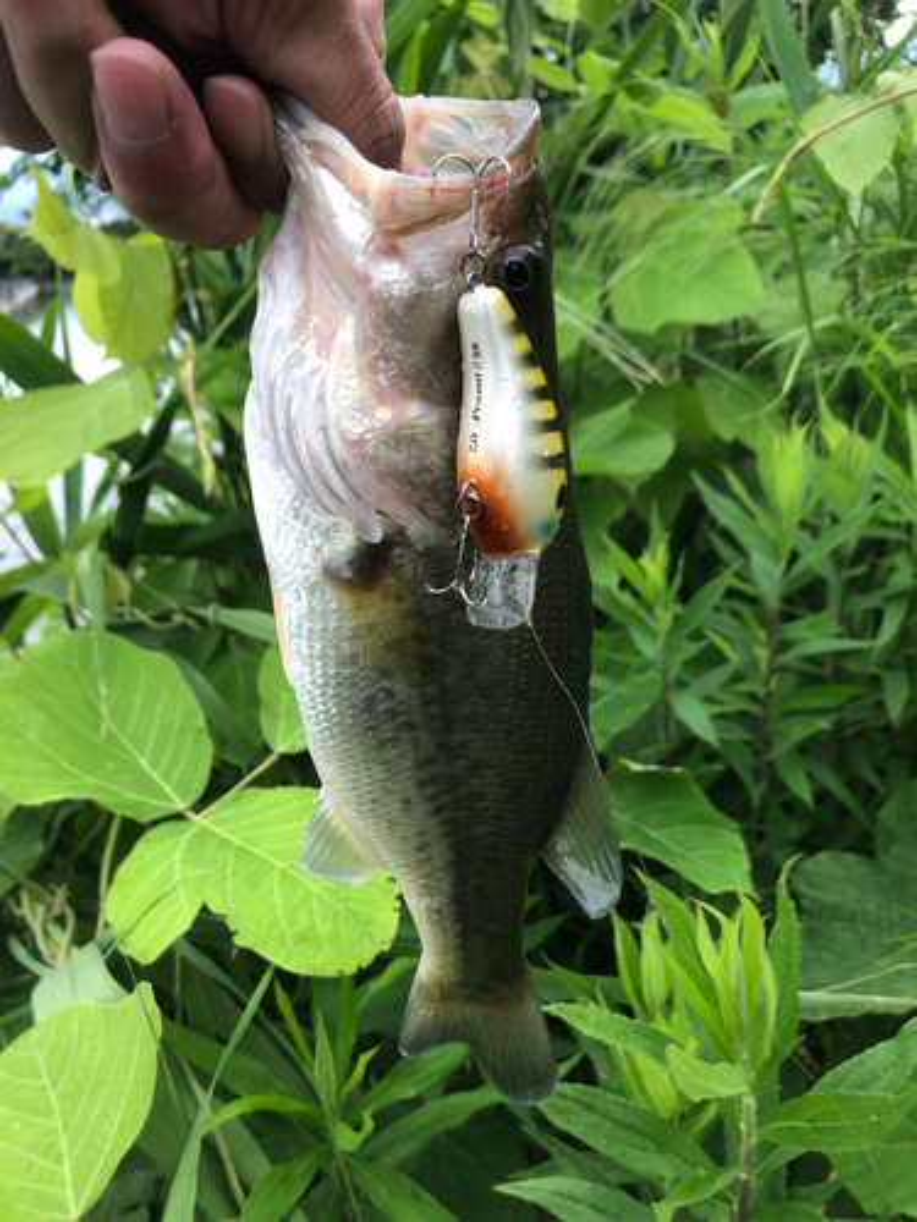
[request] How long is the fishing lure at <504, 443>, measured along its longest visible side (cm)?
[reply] Roughly 9.5 cm.
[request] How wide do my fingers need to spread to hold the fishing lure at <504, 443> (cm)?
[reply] roughly 2.1 cm
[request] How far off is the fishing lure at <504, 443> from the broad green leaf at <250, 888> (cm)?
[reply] Best guess: 19.4 cm.
